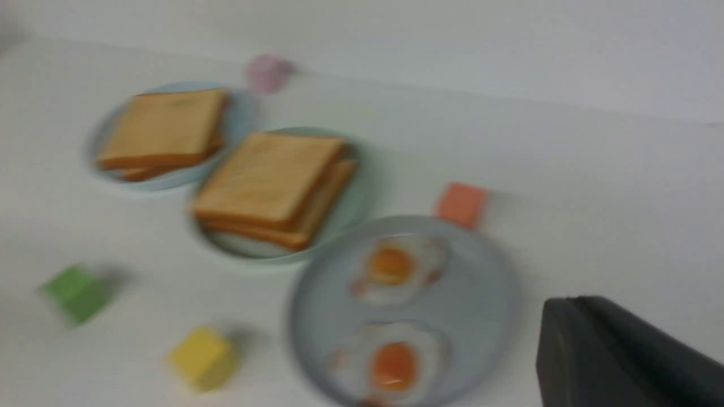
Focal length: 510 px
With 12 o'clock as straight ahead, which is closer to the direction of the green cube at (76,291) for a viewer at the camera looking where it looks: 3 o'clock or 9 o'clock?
9 o'clock.

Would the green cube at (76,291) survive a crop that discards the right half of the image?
Yes.

